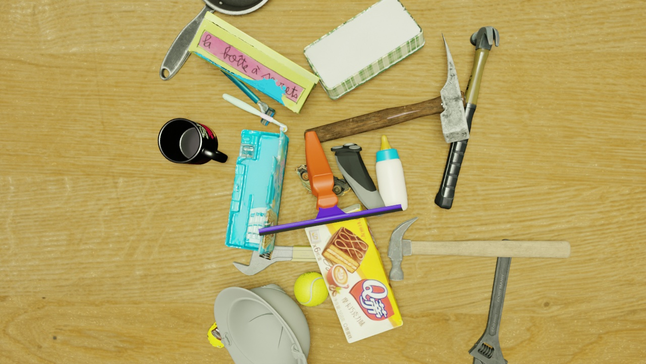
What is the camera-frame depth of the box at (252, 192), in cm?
84.9
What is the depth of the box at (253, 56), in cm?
83.9
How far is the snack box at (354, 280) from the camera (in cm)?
85.7
